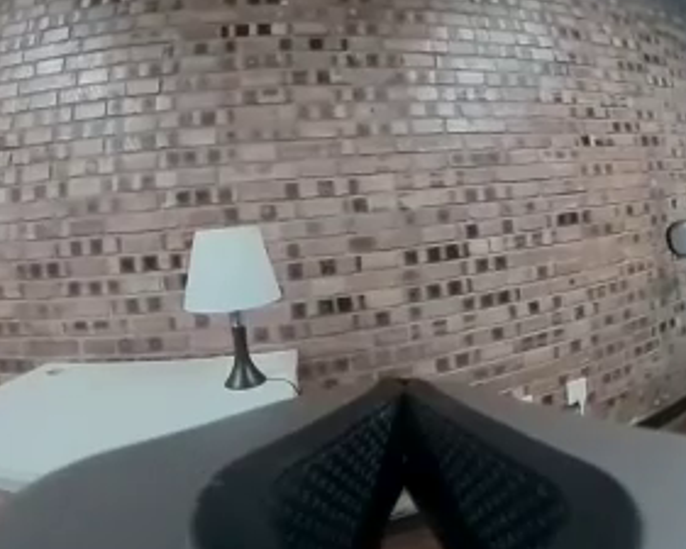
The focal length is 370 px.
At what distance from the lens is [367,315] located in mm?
1157

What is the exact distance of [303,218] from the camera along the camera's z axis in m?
1.109

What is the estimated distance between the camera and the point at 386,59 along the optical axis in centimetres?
109.0

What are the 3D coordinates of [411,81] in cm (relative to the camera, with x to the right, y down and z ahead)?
(22.0, -64.6, 110.6)

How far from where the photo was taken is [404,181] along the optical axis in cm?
113.2

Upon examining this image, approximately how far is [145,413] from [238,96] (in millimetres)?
898

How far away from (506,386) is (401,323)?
46.8 centimetres

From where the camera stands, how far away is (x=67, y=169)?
3.336 ft

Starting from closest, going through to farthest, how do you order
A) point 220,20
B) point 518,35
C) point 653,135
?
1. point 220,20
2. point 518,35
3. point 653,135

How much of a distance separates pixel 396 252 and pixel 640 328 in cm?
115.8

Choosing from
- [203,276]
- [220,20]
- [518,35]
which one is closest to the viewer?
[203,276]

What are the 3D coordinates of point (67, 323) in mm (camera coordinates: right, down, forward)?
(-864, 181, 1062)

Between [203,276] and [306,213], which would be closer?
[203,276]

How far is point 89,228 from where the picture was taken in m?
1.044

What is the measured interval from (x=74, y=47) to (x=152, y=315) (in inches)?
36.59

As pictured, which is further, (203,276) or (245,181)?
(245,181)

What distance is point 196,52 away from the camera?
3.356ft

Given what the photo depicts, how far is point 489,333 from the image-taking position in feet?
3.970

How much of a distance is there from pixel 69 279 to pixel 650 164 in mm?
2288

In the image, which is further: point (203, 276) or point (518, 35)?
point (518, 35)

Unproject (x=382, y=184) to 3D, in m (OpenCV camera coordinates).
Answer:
(0.120, -0.283, 1.125)

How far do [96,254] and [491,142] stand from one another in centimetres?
134.6

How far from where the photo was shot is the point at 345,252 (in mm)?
1132
